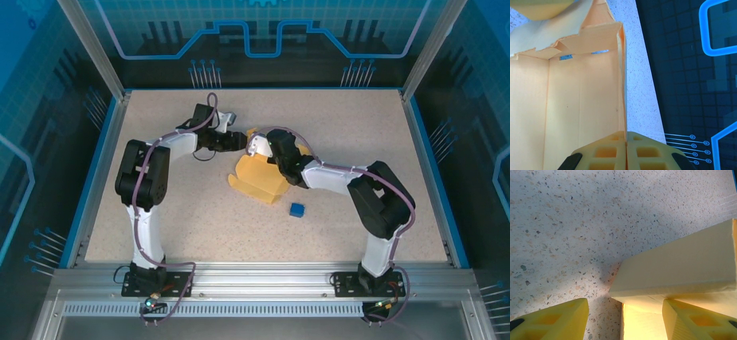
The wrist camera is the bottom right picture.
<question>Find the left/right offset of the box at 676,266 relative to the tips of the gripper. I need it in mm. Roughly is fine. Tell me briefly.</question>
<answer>About 34 mm right.</answer>
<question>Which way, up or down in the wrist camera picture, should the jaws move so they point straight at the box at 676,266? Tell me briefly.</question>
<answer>Needs to go up.</answer>
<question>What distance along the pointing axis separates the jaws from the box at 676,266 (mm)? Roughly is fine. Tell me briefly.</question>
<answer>About 11 mm.</answer>
